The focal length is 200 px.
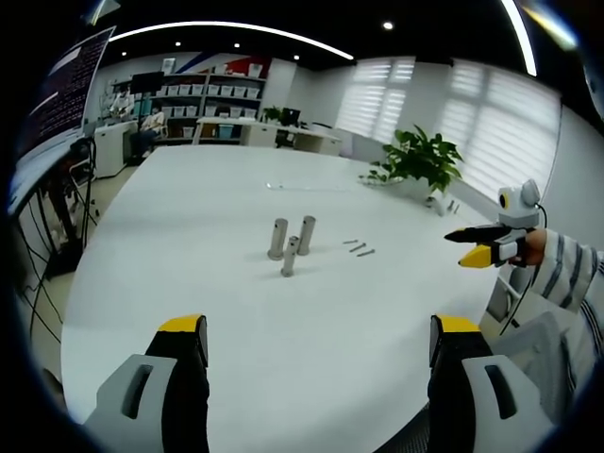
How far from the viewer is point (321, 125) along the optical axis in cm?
353.4

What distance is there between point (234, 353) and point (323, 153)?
3312mm

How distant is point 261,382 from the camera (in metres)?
0.149

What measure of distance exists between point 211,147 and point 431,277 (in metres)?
1.019

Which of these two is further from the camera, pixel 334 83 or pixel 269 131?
pixel 334 83

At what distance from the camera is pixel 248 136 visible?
261.1 centimetres

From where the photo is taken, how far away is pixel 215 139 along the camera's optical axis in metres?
4.020

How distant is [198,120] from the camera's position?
221.7cm

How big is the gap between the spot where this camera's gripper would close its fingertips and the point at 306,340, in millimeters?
111

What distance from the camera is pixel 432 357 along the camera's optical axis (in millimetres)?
76

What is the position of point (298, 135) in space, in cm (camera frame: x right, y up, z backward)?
(-32.2, 190.0, -362.8)

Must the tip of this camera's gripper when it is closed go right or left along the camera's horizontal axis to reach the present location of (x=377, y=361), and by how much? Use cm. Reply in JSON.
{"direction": "right", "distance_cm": 7.2}

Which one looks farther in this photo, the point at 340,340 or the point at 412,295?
the point at 412,295

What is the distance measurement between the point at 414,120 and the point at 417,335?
121.53 inches

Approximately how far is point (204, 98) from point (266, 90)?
63.18 inches

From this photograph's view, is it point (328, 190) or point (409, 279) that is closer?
point (409, 279)

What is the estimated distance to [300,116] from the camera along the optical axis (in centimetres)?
498.4

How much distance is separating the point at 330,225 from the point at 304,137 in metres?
3.494

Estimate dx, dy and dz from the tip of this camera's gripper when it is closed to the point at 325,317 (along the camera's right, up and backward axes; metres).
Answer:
(0.009, -0.051, -0.123)

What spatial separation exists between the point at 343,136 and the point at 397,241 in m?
3.768

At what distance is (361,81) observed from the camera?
10.350 feet

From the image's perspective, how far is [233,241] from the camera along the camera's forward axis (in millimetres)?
317

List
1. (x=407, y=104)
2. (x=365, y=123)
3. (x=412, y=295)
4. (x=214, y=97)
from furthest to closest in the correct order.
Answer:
(x=214, y=97) > (x=365, y=123) > (x=407, y=104) > (x=412, y=295)

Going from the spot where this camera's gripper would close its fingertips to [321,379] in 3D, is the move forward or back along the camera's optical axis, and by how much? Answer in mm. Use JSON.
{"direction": "forward", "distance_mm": 50}

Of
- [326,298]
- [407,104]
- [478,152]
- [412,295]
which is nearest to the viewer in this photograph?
[326,298]

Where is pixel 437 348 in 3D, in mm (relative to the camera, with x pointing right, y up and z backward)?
(61, -58, -74)

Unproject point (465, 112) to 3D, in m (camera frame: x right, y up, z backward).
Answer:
(1.912, 1.509, -1.655)
